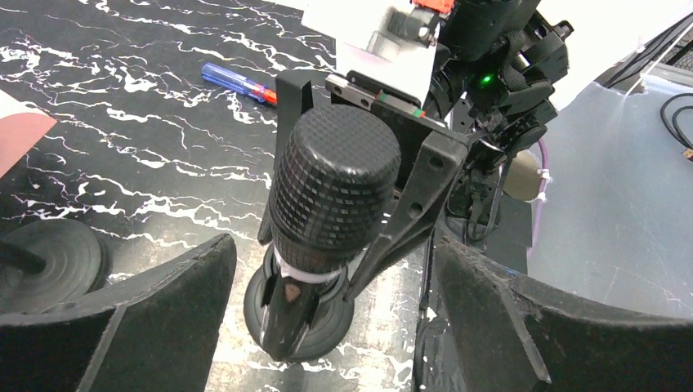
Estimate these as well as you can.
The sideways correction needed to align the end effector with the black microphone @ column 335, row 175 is 1 millimetre to the right.
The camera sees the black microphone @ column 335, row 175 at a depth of 110 millimetres.
